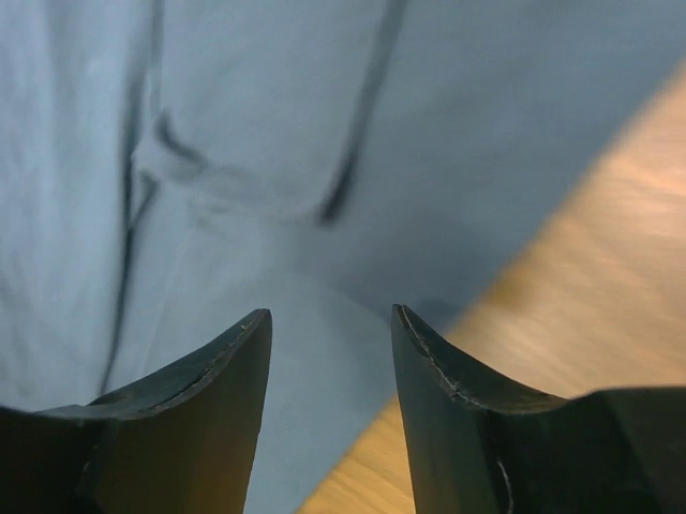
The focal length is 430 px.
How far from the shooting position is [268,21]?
0.500 ft

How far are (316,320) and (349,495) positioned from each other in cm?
10.5

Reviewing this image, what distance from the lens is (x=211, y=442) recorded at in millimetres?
83

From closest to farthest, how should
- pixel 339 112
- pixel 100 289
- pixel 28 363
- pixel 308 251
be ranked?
pixel 339 112 < pixel 308 251 < pixel 100 289 < pixel 28 363

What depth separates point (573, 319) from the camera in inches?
5.88

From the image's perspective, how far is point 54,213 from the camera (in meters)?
0.230

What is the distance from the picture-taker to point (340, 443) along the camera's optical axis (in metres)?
0.212

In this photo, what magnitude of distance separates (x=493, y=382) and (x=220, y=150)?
144 mm

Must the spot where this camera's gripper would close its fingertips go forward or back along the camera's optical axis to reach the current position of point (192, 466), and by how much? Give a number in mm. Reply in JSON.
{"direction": "back", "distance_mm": 76}

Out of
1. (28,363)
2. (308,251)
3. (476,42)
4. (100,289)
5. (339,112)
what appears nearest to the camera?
(476,42)

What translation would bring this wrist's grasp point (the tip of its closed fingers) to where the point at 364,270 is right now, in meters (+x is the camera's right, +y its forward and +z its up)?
(0.013, 0.023, 0.015)

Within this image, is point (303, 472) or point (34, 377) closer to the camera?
point (303, 472)

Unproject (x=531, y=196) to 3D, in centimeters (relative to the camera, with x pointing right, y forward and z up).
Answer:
(6.2, 14.1, 2.1)

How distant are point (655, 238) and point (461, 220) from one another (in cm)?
6.0

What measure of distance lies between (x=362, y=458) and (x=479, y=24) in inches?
7.59

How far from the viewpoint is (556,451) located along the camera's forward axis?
0.040m

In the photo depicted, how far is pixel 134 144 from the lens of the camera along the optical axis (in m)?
0.194

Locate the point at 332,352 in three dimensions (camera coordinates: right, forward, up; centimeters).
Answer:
(-0.6, 19.3, -4.2)

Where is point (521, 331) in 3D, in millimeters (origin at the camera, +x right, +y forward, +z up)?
(66, 158, -27)

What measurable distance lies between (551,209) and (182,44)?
0.153 meters

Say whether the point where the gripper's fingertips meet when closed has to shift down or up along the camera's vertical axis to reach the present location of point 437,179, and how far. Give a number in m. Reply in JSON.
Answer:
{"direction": "up", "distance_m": 0.048}

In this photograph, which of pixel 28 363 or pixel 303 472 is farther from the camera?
pixel 28 363

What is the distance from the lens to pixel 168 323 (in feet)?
0.741

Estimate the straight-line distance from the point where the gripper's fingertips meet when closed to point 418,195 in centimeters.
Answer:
5.3

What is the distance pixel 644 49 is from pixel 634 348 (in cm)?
9.5

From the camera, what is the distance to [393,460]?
0.668 ft

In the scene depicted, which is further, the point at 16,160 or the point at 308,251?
the point at 16,160
